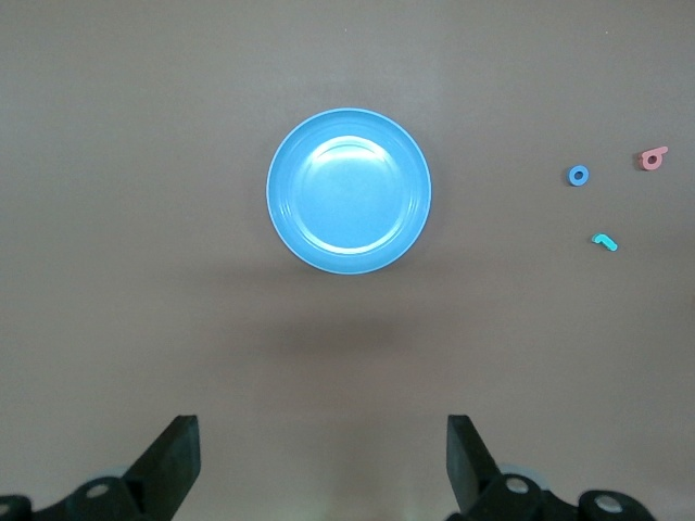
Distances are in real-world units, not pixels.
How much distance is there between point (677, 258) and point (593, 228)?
4.97 inches

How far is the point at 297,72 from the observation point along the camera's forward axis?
498 mm

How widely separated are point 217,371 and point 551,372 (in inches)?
18.25

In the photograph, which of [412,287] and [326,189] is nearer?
[326,189]

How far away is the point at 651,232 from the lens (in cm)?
55.0

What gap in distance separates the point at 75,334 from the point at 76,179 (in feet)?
0.676

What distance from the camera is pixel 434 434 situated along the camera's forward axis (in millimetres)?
603

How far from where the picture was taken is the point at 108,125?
505 mm

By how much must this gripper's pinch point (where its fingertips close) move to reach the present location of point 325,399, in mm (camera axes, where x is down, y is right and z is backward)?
(126, -26, -423)

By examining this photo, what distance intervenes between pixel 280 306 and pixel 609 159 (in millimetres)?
462

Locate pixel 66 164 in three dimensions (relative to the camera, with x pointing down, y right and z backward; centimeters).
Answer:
(-12.4, -35.0, -51.3)

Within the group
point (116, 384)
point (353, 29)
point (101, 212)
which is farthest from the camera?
point (116, 384)

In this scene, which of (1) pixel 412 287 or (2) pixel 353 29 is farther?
(1) pixel 412 287

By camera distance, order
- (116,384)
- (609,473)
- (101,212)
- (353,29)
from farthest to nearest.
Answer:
(609,473) → (116,384) → (101,212) → (353,29)

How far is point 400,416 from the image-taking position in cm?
59.6

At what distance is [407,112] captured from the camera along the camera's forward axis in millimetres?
511

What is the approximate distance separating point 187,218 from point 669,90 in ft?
2.028

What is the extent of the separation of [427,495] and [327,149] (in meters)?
0.519

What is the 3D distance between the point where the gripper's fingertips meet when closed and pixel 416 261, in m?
0.402

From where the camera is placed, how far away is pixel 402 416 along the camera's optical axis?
0.596m

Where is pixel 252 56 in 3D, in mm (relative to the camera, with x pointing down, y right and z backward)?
(-246, -116, -493)

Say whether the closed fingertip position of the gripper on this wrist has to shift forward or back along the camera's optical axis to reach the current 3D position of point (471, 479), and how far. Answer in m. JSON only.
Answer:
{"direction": "back", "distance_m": 0.045}

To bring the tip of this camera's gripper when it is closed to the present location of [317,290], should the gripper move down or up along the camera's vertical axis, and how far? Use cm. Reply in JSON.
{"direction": "up", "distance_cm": 2.9}

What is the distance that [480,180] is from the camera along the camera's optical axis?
20.86 inches

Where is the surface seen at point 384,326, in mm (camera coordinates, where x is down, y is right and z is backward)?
(82, 46, -567)

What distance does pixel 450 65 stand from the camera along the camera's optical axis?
0.501 metres
